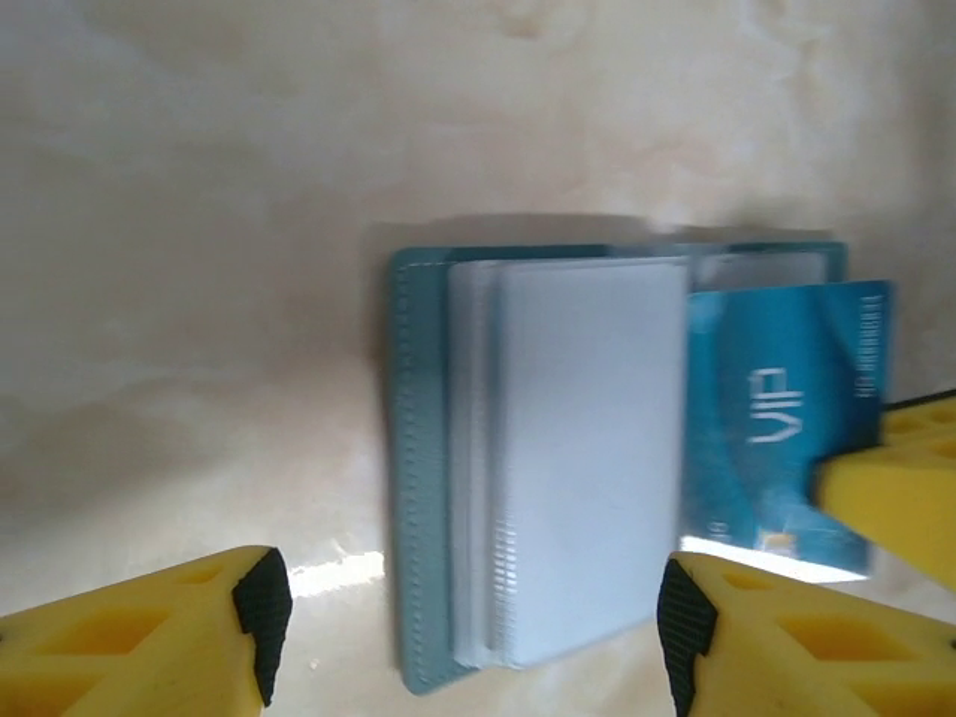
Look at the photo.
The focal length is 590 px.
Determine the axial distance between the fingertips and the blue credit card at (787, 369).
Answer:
6.8 cm
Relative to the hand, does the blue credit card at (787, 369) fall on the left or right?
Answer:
right
